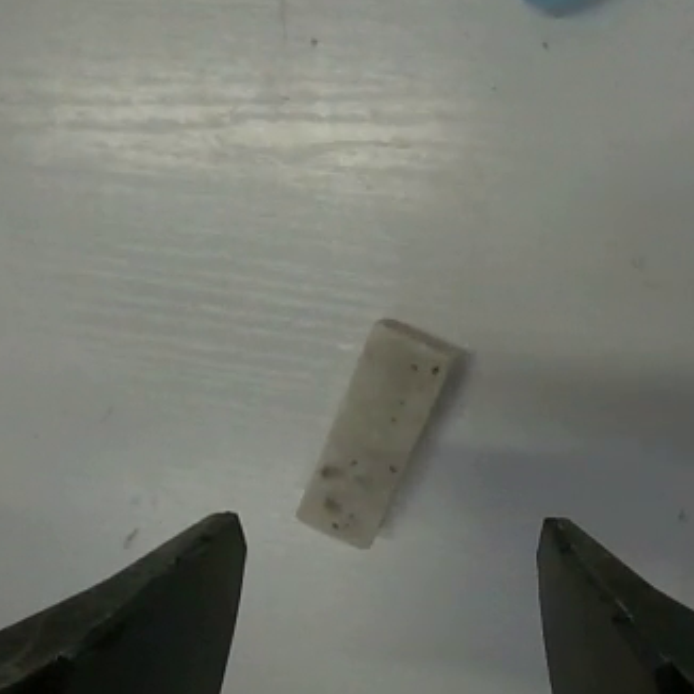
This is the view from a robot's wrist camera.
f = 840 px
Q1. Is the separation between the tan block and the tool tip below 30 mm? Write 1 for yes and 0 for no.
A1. 0

